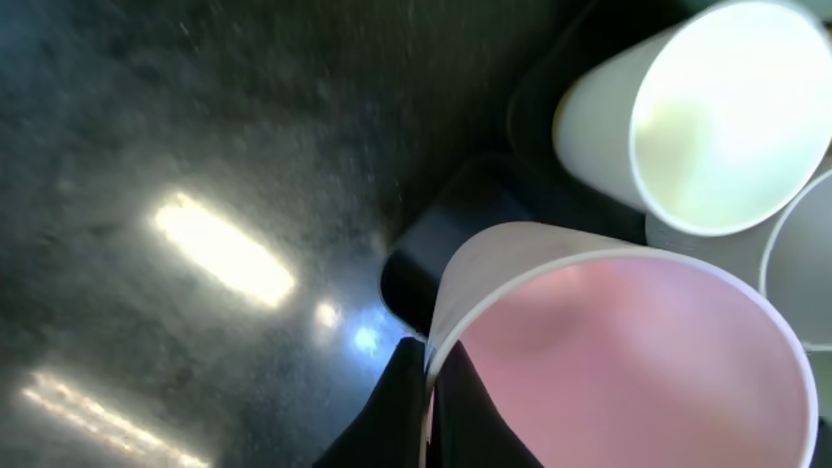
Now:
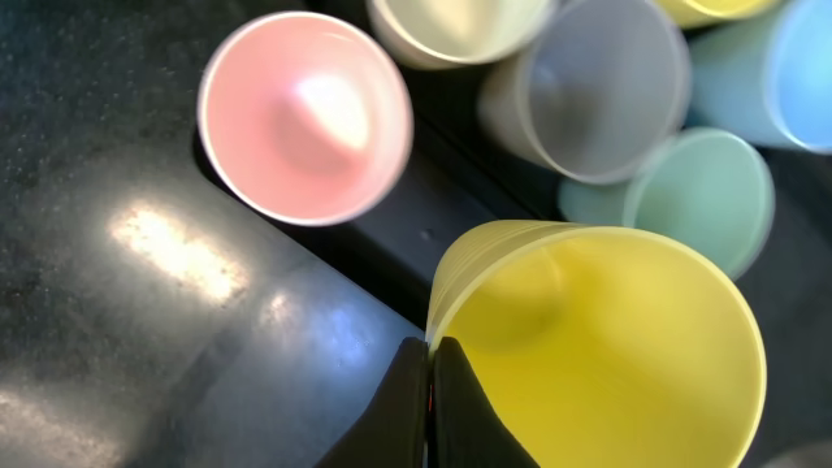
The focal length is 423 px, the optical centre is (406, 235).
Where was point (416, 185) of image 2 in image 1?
hidden
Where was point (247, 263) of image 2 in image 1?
hidden
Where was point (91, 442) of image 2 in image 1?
out of view
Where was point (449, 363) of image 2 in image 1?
on the gripper
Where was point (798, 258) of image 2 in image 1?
out of view
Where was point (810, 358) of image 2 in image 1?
out of view
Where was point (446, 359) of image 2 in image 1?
on the gripper
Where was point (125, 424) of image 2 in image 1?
out of view
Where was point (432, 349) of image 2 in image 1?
on the gripper
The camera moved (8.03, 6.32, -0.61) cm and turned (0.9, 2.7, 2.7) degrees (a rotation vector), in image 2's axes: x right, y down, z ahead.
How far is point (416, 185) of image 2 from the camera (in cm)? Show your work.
Same point in image 1: hidden, so can't triangulate
Depth ≈ 25.6 cm
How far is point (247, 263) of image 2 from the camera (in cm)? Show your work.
Same point in image 1: hidden, so can't triangulate
Depth ≈ 24.5 cm
